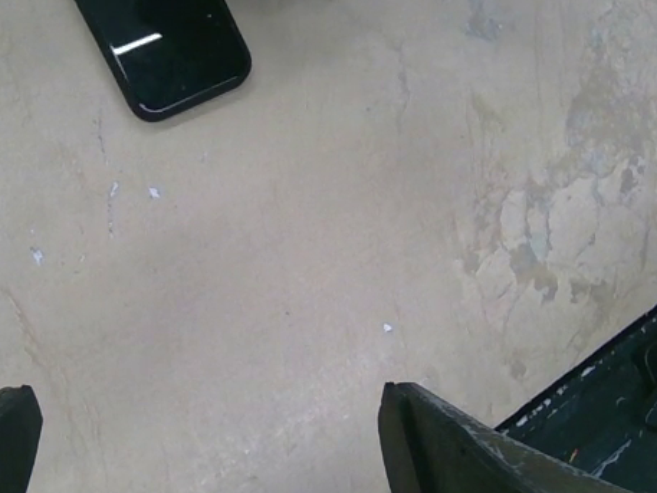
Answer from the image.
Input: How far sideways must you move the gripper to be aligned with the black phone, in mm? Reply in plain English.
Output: 40 mm to the left to line up with the black phone.
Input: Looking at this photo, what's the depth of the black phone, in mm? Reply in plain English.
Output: Looks like 338 mm.
